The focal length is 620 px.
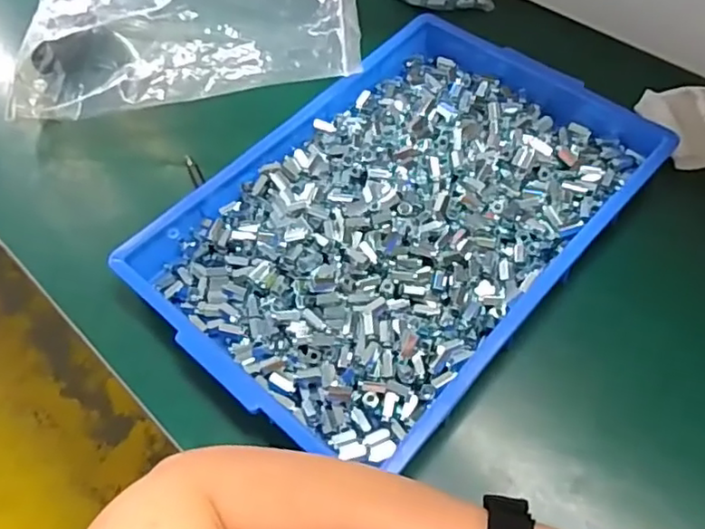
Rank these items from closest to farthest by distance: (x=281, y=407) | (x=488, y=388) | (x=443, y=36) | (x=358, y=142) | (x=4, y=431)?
(x=281, y=407)
(x=488, y=388)
(x=358, y=142)
(x=443, y=36)
(x=4, y=431)

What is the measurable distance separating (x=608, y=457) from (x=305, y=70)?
1.394ft

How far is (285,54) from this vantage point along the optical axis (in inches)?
23.93

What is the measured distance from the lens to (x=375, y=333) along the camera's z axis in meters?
0.48

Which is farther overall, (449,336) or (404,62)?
(404,62)

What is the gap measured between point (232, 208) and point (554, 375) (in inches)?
12.14

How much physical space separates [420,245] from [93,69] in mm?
435

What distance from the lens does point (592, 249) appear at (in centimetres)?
56.2

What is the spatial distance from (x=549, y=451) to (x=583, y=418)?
0.04 m

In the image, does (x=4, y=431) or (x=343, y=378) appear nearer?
(x=343, y=378)

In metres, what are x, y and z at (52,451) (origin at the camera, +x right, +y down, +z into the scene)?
(-0.653, 0.407, 1.354)

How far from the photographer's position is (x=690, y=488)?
440mm

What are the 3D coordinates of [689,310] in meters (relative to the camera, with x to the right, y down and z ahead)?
(0.272, 0.037, 0.513)

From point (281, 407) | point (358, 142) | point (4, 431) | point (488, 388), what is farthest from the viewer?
point (4, 431)

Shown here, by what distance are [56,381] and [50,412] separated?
70mm

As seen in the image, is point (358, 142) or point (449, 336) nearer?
point (449, 336)

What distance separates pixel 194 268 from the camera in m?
0.54

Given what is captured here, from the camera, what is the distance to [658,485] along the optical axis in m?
0.44

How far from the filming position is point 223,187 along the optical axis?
0.56 metres

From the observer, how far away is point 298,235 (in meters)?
0.52

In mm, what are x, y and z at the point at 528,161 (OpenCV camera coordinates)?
(160, -93, 570)

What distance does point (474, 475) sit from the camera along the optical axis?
0.46 m

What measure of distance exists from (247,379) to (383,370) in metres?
0.10
